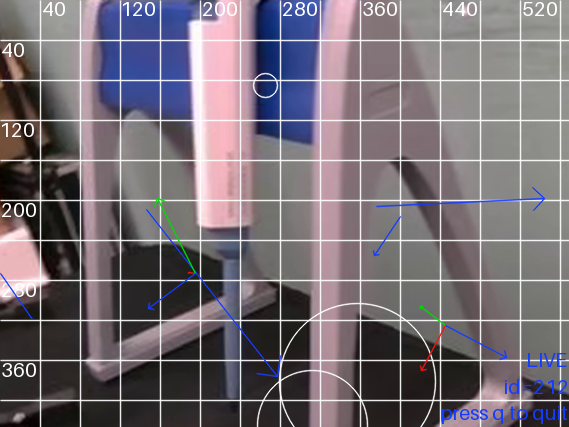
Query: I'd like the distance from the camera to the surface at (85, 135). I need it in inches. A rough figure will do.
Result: I'd say 22 inches.
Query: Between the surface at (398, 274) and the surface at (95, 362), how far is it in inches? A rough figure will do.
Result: Somewhere around 20 inches.
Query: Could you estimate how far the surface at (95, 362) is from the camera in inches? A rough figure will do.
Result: Looks like 24 inches.
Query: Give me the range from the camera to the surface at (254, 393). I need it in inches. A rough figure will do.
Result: 22 inches, roughly.
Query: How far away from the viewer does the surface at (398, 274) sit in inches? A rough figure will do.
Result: Somewhere near 40 inches.
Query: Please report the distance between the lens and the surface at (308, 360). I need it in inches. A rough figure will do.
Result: The depth is 23 inches.
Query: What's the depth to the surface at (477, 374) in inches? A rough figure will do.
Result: Approximately 20 inches.
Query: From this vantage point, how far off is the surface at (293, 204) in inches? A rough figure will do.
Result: I'd say 45 inches.
